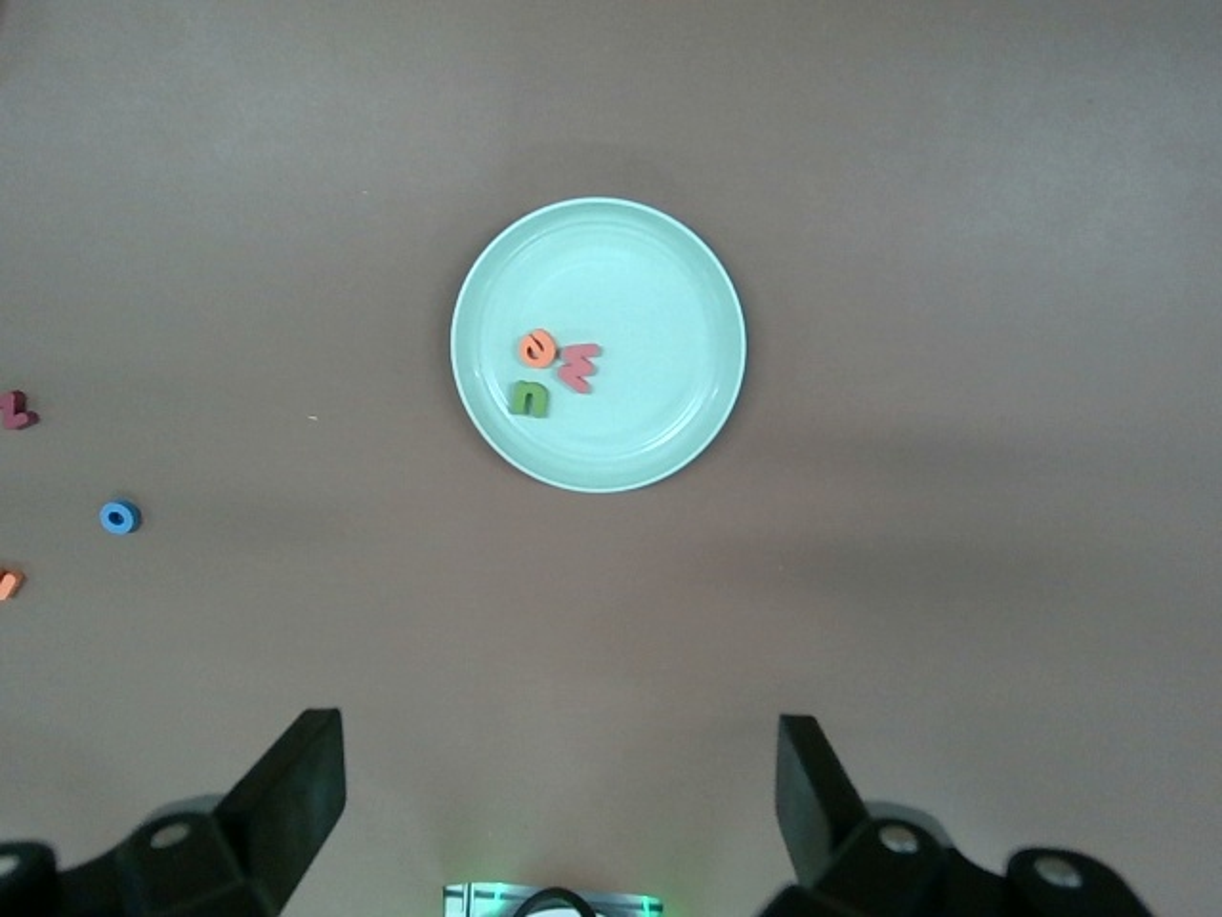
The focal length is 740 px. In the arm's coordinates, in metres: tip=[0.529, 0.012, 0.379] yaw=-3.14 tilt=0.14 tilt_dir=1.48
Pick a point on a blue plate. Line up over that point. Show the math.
Blue plate: pixel (604, 272)
Where the gripper would land: (601, 411)
Offset right in the image ≈ 0.003 m
Offset up in the image ≈ 0.096 m
Image right, in the arm's axes = (cos(yaw), sin(yaw)) = (cos(-3.14), sin(-3.14)) = (-1.000, -0.002)
Image up, in the arm's axes = (-sin(yaw), cos(yaw)) = (0.002, -1.000)
Move = offset right × image right + offset up × image up = 0.003 × (-1.000, -0.002) + 0.096 × (0.002, -1.000) = (-0.003, -0.096) m
Target = tip + move = (0.529, 0.012) + (-0.003, -0.096) = (0.526, -0.084) m
Distance to move = √((-0.003)² + (-0.096)²) = 0.096 m
Lined up before moving (within 0.02 m)? 0.096 ≥ 0.02, so no
